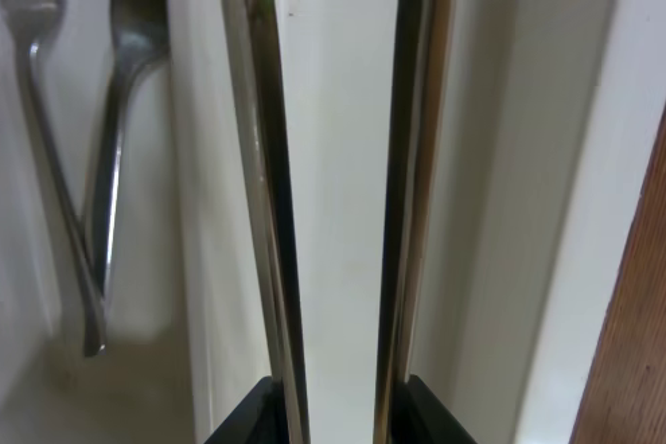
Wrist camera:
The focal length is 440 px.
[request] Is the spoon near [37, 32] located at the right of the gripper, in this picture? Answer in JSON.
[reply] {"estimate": false}
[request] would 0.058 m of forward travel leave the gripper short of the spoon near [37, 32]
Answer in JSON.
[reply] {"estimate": true}
